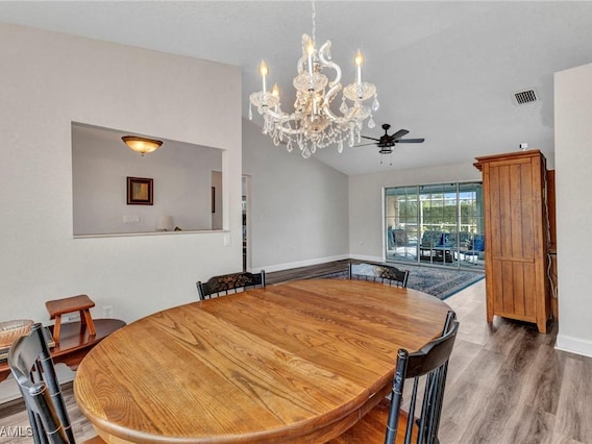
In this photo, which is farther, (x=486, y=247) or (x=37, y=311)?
(x=486, y=247)

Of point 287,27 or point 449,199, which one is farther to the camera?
point 449,199

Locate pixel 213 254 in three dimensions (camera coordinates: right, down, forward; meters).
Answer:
(-0.85, 0.34, 3.07)

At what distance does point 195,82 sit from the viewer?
116 inches

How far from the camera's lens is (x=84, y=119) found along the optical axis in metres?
2.28

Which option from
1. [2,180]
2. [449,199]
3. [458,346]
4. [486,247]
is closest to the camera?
[2,180]

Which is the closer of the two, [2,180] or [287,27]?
[2,180]

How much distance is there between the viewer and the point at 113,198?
4.17 m

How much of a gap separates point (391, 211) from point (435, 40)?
16.7ft

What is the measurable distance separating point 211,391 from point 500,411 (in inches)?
77.0

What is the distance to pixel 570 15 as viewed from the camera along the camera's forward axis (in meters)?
2.61

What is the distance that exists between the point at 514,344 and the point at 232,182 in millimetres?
3148

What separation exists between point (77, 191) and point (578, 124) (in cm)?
547

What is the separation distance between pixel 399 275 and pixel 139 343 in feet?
5.23

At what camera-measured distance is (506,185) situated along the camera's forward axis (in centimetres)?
323

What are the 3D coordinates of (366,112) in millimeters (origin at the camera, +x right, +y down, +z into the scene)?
(551, -860, 2342)

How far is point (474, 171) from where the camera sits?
6403 millimetres

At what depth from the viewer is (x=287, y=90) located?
415 cm

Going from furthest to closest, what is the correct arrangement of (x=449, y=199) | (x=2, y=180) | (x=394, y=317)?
(x=449, y=199)
(x=2, y=180)
(x=394, y=317)

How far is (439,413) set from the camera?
99 cm

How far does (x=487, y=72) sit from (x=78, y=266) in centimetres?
469

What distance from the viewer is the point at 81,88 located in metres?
2.27

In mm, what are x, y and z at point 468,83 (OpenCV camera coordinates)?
(2245, -1797, 3898)
